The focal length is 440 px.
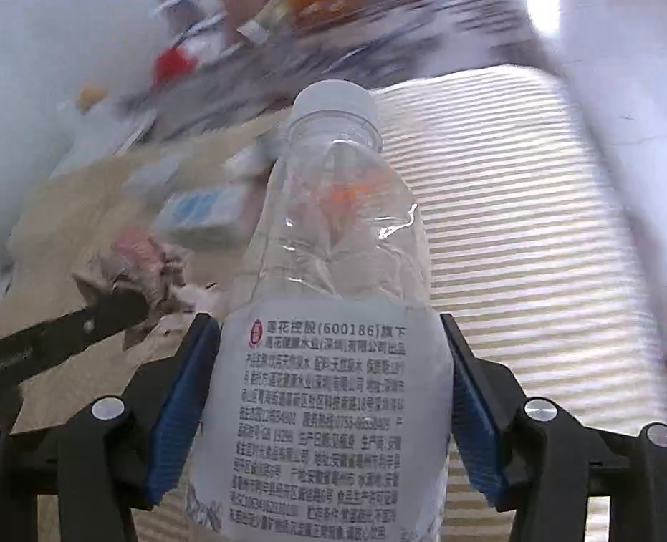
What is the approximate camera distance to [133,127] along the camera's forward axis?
0.66 meters

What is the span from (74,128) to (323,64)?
0.48 metres

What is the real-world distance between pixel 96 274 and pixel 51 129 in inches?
31.38

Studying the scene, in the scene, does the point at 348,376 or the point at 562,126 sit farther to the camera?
the point at 562,126

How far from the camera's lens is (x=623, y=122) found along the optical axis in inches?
48.60

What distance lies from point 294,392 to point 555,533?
0.192 ft

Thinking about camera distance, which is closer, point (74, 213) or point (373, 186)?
point (373, 186)

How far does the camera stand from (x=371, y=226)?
0.383 feet

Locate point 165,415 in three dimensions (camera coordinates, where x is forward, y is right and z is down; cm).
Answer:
(7.7, -3.2, 2.9)

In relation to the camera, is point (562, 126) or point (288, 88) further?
point (288, 88)

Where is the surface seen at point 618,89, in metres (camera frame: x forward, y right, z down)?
(1.329, 1.110, -0.656)

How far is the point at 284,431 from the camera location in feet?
0.29

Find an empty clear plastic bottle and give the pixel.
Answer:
(327,376)

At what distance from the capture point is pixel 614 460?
0.07 meters

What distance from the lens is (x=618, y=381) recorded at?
19.3cm

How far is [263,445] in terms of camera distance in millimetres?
87

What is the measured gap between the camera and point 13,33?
0.64 metres

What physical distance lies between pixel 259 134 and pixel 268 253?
0.39 meters
